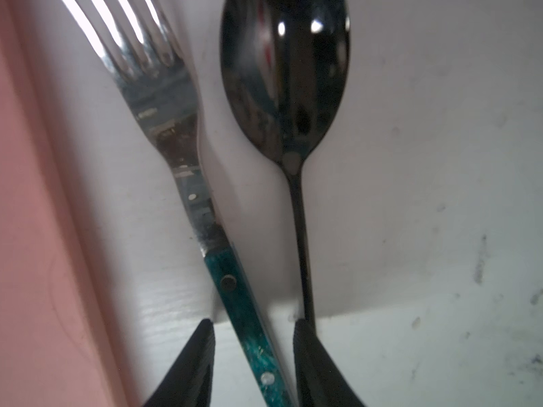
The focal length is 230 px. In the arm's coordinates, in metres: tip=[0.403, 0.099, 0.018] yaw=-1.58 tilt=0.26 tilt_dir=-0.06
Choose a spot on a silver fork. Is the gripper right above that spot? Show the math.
Silver fork: pixel (148, 72)
Going straight down, the gripper lands at: (253, 331)
Error right in the picture ~ -0.036 m
Error up in the picture ~ 0.093 m
Picture right, in the arm's axes = (cos(yaw), sin(yaw)) = (cos(-1.58), sin(-1.58)) = (-0.009, -1.000)
Picture up, in the arm's axes = (-sin(yaw), cos(yaw)) = (1.000, -0.009)
Move = error right * picture right + error up * picture up = -0.036 * (-0.009, -1.000) + 0.093 * (1.000, -0.009) = (0.093, 0.035) m
Goal = tip + move = (0.403, 0.099) + (0.093, 0.035) = (0.496, 0.134) m
Length of the move = sqrt(0.093**2 + 0.035**2) = 0.099 m
Lined up (within 0.02 m)? 0.099 >= 0.02, so no
